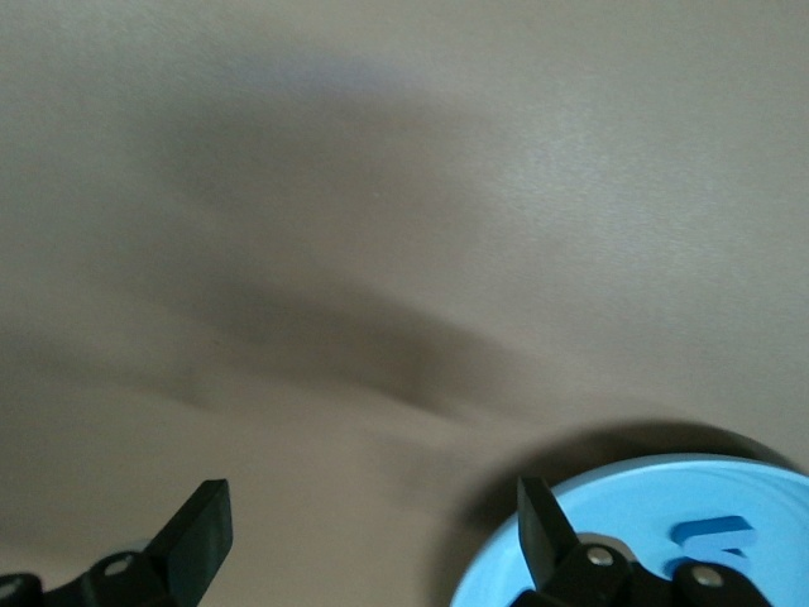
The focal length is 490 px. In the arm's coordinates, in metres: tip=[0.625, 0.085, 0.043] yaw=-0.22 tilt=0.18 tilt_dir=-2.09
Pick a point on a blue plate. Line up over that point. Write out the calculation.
Blue plate: pixel (735, 512)
Going straight down, the gripper lands at: (386, 415)
Gap right in the image ≈ 0.151 m
Gap up in the image ≈ -0.043 m
Image right, in the arm's axes = (cos(yaw), sin(yaw)) = (cos(-0.22), sin(-0.22)) = (0.976, -0.218)
Image up, in the arm's axes = (-sin(yaw), cos(yaw)) = (0.218, 0.976)
Move = gap right * image right + gap up * image up = 0.151 * (0.976, -0.218) + (-0.043) * (0.218, 0.976) = (0.138, -0.075) m
New position = tip + move = (0.625, 0.085) + (0.138, -0.075) = (0.763, 0.010) m
Length of the move = sqrt(0.138^2 + (-0.075)^2) = 0.157 m
Lined up before the move (within 0.02 m)? 0.157 >= 0.02, so no
